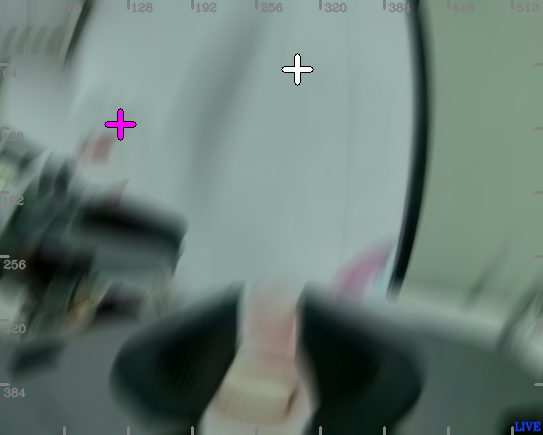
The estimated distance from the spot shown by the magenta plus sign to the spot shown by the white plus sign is 920 millimetres.
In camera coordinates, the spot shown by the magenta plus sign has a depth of 811 millimetres.
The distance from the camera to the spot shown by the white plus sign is 343 millimetres.
